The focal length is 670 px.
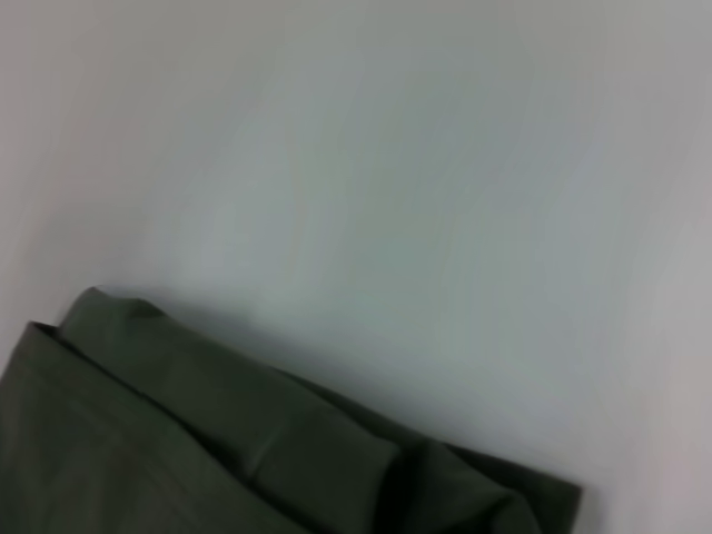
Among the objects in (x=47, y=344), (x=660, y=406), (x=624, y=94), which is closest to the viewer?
(x=660, y=406)

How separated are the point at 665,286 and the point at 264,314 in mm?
157

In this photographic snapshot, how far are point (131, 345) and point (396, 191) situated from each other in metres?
0.138

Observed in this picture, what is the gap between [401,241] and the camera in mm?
274

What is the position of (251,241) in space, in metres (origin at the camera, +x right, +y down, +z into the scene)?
(-0.051, -0.013, 0.308)

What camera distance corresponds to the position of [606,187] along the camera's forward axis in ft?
0.804

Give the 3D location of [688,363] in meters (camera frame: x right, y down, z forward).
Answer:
(0.101, 0.029, 0.211)

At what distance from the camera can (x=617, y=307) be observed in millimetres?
227

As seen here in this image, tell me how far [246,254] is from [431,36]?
0.427 feet

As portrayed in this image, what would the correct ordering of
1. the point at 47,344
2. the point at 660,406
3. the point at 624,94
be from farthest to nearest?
the point at 47,344 → the point at 624,94 → the point at 660,406

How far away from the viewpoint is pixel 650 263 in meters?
0.228

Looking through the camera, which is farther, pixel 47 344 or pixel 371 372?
pixel 47 344

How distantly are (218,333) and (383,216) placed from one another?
0.291 feet

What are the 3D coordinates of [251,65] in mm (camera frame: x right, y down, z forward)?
(-58, -107, 353)

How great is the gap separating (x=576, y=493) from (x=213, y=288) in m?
0.176

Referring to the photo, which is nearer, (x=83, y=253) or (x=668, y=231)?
(x=668, y=231)

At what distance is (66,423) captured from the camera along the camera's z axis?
0.300 meters

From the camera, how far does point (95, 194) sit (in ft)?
1.187

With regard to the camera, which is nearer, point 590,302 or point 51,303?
point 590,302

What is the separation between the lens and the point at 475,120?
0.920 feet

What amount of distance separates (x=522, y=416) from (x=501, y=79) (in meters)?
0.141

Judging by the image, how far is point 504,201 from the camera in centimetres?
26.1

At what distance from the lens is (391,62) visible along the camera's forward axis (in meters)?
0.313
